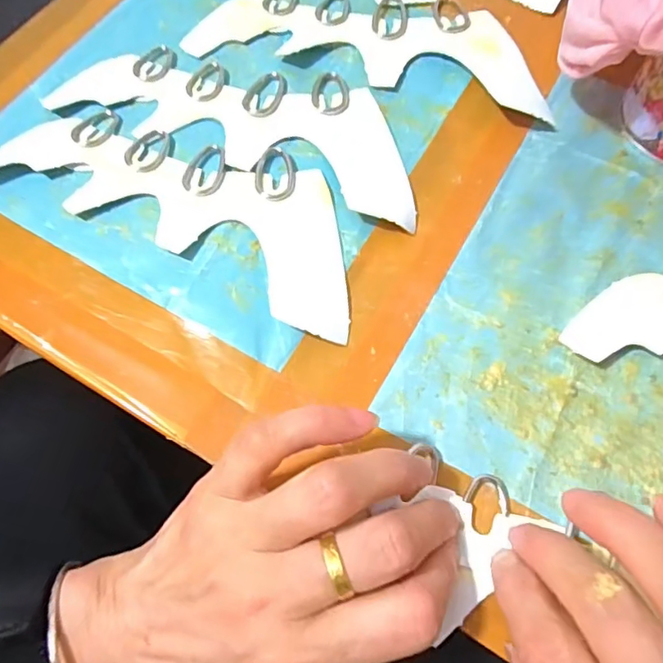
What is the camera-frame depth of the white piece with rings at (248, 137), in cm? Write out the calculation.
Opposite edges: (45, 97), (417, 223)
Real span parallel to the image plane ≈ 21.6 cm
Apparent span = √((417 − 45)² + (223 − 97)²) = 393 px
Focal length ≈ 540 px
Distance from the camera = focal length × real span ÷ apparent span = 540 × 21.6 ÷ 393 = 29.7 cm
